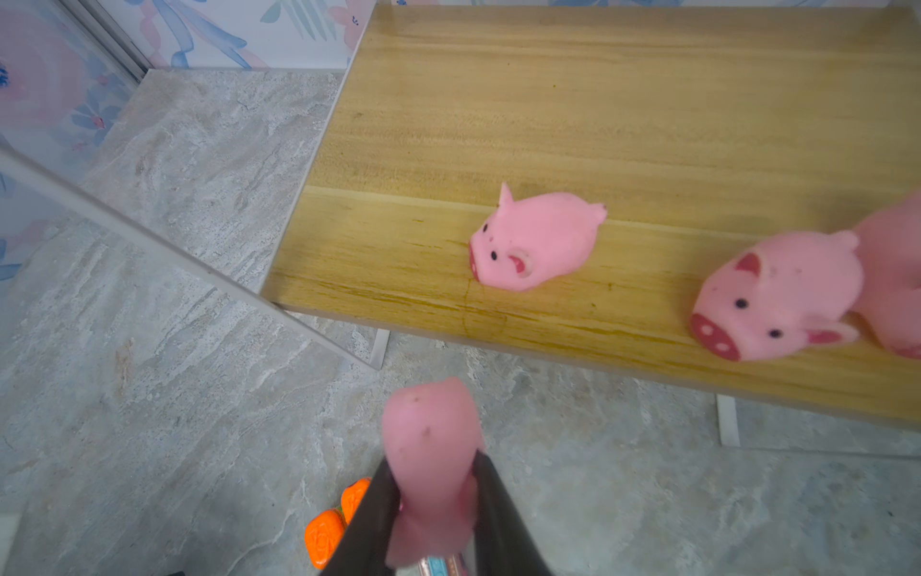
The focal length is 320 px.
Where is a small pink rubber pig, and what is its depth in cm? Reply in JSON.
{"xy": [532, 243], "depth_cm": 11.2}
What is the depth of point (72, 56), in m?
0.454
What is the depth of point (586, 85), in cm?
16.8
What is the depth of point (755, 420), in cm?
24.7
